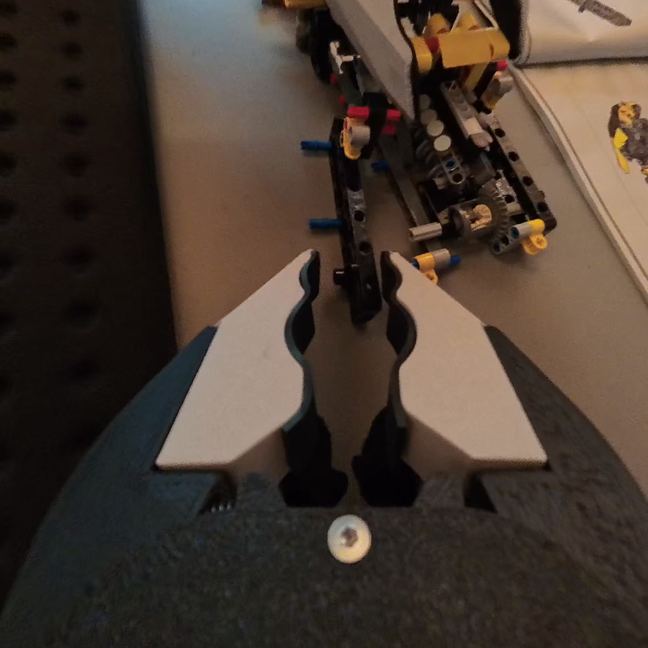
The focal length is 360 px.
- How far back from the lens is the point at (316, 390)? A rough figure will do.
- 16cm
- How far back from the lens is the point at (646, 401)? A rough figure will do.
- 17cm
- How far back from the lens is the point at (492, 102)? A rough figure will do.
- 17cm
